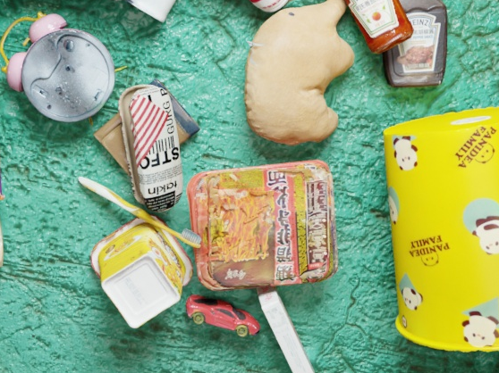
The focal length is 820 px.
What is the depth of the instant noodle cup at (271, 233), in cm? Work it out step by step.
Opposite edges: (190, 225), (335, 225)
Actual size ≈ 19.1 cm
Size in pixels = 335 − 190 = 145 px
Distance = focal length × actual size / size in pixels = 820 × 19.1 / 145 = 108.0 cm
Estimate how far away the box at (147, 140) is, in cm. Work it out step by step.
Opposite edges: (141, 84), (162, 212)
Actual size ≈ 16.6 cm
Size in pixels = √((162 − 141)² + (212 − 84)²) = 130 px
Distance = focal length × actual size / size in pixels = 820 × 16.6 / 130 = 104.7 cm
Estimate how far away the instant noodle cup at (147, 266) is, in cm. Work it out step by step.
Opposite edges: (118, 228), (169, 308)
Actual size ≈ 12.3 cm
Size in pixels = √((169 − 118)² + (308 − 228)²) = 95 px
Distance = focal length × actual size / size in pixels = 820 × 12.3 / 95 = 106.2 cm
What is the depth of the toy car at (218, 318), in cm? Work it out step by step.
Opposite edges: (186, 305), (260, 326)
Actual size ≈ 10.5 cm
Size in pixels = √((260 − 186)² + (326 − 305)²) = 77 px
Distance = focal length × actual size / size in pixels = 820 × 10.5 / 77 = 111.8 cm
